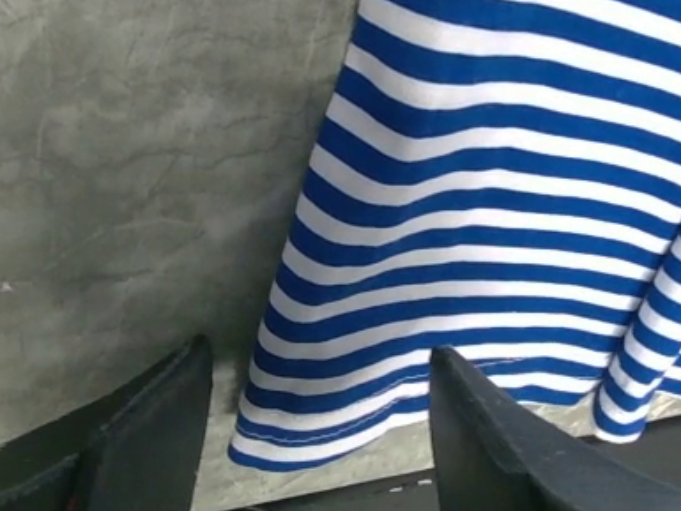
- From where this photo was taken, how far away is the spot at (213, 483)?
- About 7.1 inches
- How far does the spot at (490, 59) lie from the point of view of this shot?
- About 4.8 inches
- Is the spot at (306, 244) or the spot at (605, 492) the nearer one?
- The spot at (605, 492)
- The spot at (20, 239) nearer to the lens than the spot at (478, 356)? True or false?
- True
